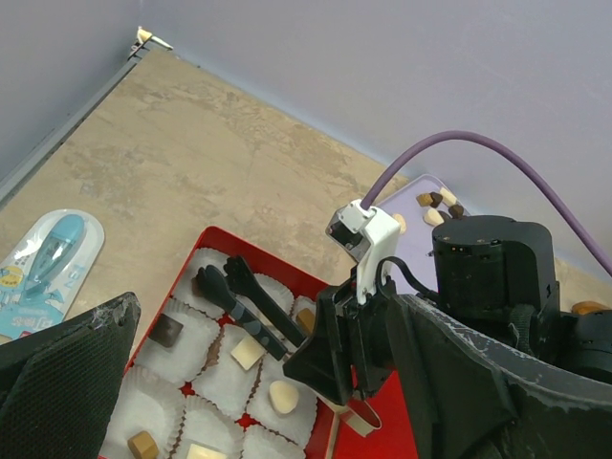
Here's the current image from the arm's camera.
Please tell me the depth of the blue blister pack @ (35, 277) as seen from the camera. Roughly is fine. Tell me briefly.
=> The blue blister pack @ (35, 277) has a depth from the camera of 392 mm.
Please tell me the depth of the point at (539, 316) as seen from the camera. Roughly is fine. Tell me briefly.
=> The point at (539, 316) has a depth from the camera of 254 mm.
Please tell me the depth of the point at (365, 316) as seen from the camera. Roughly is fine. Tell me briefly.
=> The point at (365, 316) has a depth from the camera of 324 mm.
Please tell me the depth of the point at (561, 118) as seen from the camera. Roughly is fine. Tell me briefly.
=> The point at (561, 118) has a depth from the camera of 662 mm.
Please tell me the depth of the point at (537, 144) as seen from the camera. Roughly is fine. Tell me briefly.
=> The point at (537, 144) has a depth from the camera of 703 mm.
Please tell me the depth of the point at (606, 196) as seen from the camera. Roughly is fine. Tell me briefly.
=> The point at (606, 196) has a depth from the camera of 749 mm.
